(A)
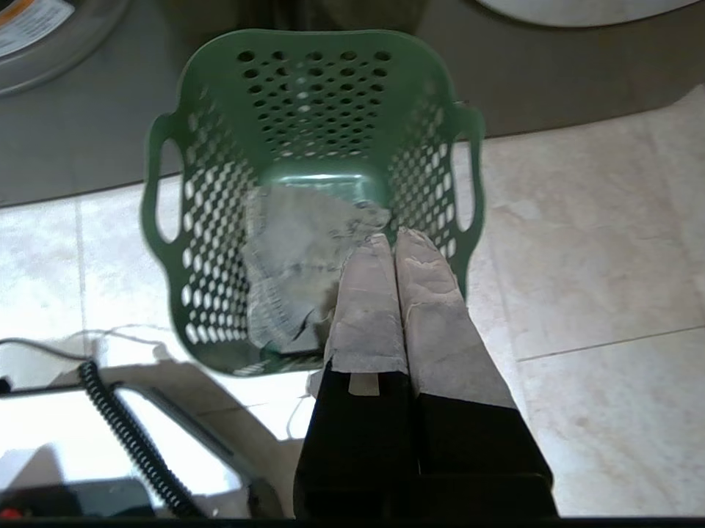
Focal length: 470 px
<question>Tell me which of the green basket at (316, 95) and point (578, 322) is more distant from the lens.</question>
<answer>Point (578, 322)</answer>
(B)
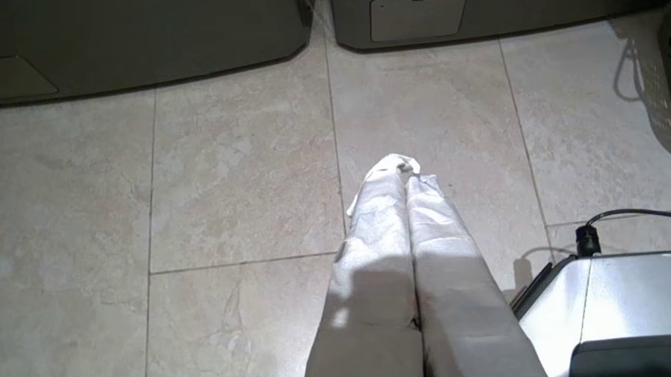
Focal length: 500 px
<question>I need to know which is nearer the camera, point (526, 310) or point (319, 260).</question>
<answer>Point (526, 310)</answer>
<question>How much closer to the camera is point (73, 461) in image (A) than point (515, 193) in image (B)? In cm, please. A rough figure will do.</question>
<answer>39 cm</answer>
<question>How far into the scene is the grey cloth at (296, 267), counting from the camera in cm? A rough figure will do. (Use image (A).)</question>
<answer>Around 64 cm</answer>
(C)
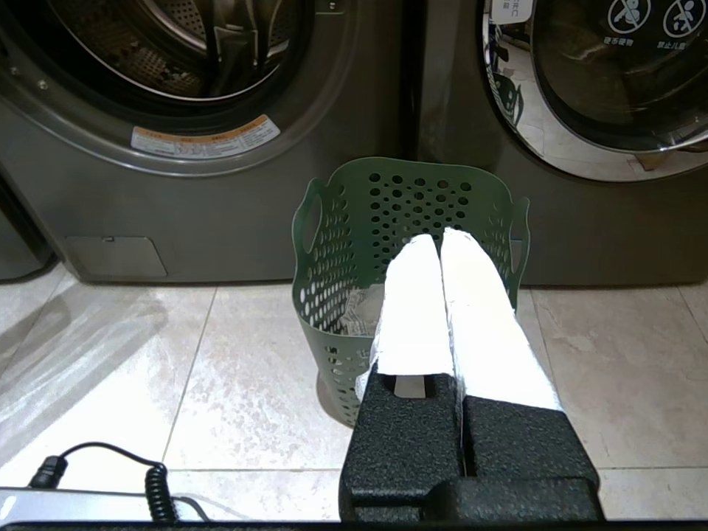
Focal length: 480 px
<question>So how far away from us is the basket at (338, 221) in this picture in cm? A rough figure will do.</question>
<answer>Around 84 cm</answer>
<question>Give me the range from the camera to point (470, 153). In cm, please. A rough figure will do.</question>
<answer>Around 81 cm</answer>
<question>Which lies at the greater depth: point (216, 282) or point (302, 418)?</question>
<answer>Point (216, 282)</answer>
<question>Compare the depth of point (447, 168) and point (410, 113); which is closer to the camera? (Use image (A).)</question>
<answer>Point (447, 168)</answer>
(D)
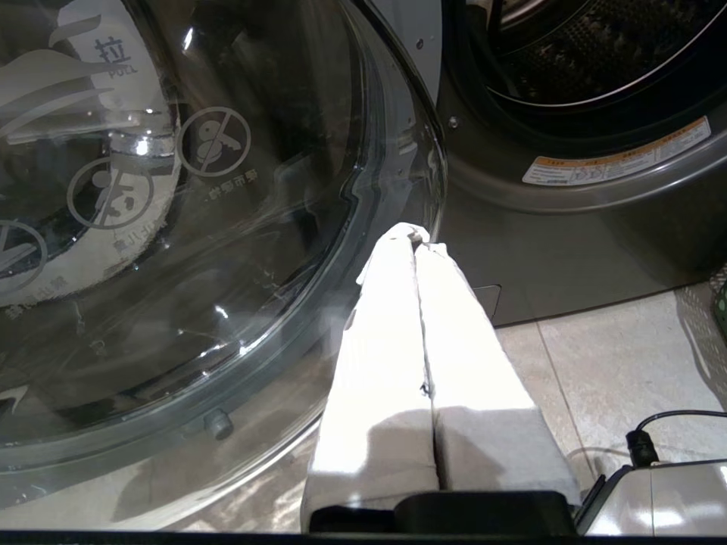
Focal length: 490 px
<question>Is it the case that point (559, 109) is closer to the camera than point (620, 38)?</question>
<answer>Yep</answer>
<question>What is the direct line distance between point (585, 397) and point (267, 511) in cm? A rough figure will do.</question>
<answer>Around 54 cm</answer>
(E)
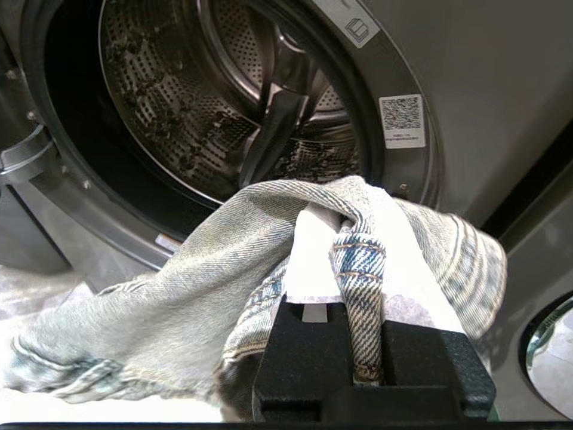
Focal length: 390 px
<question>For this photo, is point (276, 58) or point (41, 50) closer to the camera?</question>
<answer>Point (41, 50)</answer>
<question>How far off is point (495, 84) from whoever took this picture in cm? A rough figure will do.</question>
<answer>Around 28 cm</answer>
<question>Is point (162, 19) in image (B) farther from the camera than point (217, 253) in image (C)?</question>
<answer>Nope</answer>
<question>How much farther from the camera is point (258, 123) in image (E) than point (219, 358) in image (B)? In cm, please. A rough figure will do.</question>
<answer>24 cm</answer>
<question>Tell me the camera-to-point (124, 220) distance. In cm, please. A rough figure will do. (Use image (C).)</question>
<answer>Around 94 cm</answer>
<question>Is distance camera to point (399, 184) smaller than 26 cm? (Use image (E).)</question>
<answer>Nope</answer>
